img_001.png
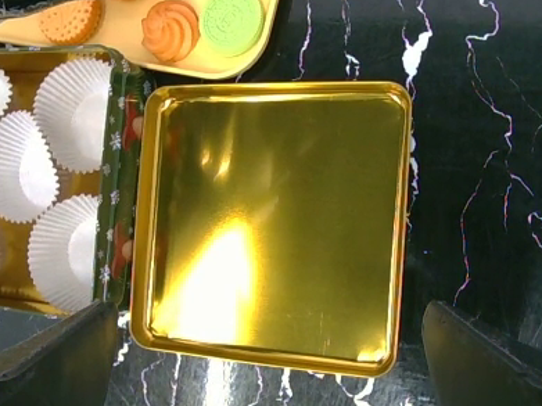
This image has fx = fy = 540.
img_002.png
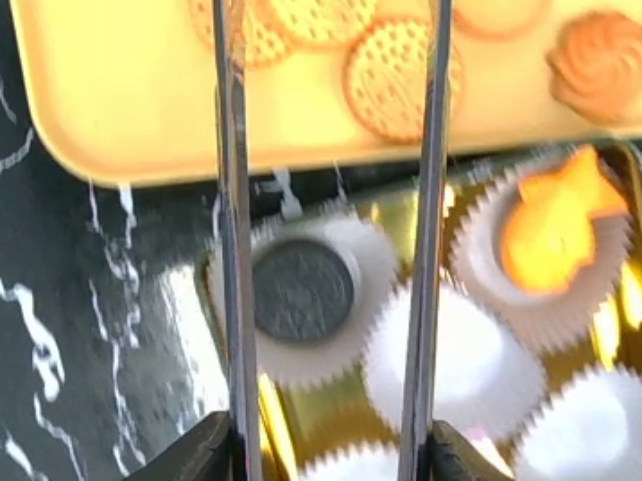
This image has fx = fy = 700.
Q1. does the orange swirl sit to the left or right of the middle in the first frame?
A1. left

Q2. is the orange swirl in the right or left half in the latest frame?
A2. right

